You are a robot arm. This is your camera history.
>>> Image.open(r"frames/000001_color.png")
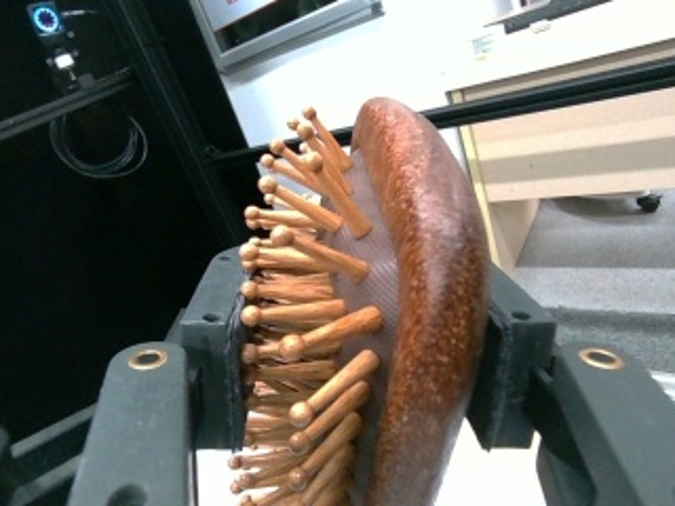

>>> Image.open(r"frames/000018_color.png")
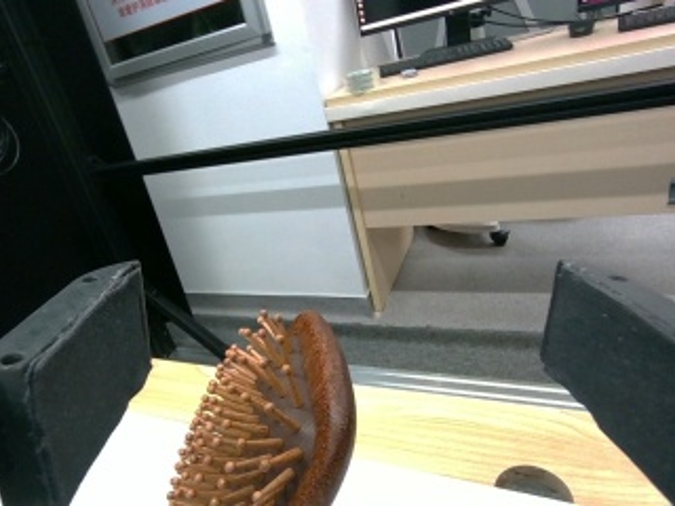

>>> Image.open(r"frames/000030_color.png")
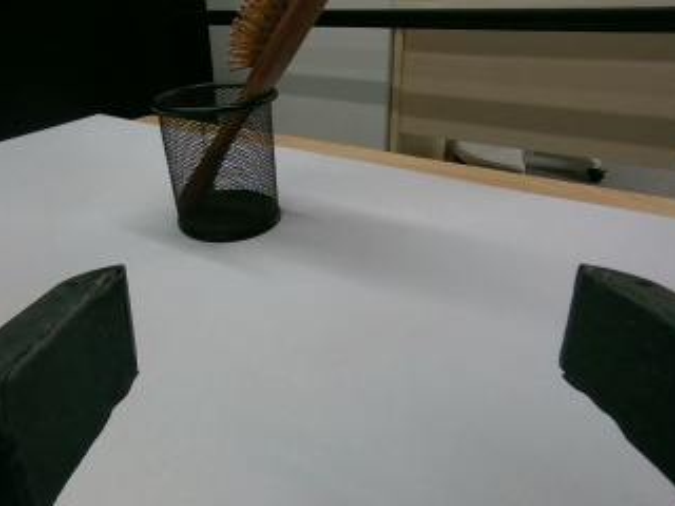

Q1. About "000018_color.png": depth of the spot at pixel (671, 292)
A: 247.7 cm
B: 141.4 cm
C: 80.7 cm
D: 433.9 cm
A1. B

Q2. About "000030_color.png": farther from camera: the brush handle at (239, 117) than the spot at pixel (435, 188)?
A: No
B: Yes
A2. A

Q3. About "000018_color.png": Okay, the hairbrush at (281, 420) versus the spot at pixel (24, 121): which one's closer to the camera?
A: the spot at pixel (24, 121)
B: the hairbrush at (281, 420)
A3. B

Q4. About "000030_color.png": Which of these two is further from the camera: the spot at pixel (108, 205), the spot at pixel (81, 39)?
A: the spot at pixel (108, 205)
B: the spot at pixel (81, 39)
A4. B

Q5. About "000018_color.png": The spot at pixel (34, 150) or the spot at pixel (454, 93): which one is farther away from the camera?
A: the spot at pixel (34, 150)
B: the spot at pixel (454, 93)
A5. A

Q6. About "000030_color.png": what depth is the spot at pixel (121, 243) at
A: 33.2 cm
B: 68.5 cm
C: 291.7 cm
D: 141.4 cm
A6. A

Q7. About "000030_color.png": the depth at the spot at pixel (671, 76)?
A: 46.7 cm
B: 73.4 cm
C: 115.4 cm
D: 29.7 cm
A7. C

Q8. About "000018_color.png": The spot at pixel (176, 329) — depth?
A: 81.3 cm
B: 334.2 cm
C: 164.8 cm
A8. C

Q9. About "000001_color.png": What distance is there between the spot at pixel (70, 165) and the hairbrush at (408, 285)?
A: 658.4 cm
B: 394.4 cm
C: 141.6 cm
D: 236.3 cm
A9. C

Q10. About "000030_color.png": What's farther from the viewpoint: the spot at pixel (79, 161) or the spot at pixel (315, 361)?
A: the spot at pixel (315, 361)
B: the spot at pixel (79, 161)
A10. B

